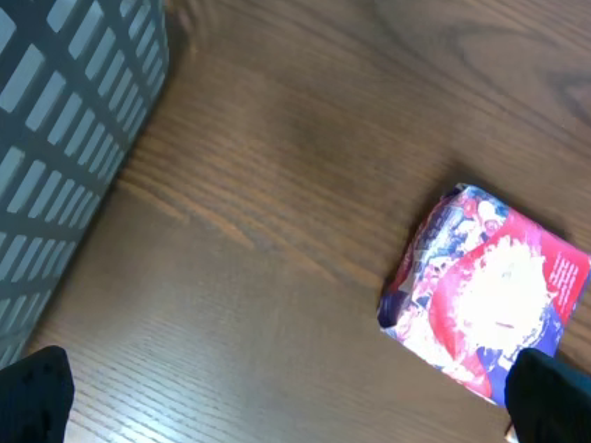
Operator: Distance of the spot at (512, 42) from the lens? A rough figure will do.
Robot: roughly 43 centimeters
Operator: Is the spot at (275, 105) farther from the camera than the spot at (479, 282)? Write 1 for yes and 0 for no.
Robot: 1
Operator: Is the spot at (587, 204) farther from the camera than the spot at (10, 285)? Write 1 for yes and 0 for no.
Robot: 1
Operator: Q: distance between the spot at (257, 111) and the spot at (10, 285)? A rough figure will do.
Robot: roughly 23 centimeters
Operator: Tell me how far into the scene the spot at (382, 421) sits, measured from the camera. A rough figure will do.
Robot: roughly 37 centimeters
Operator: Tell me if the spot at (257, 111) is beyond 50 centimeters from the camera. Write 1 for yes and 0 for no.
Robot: 0
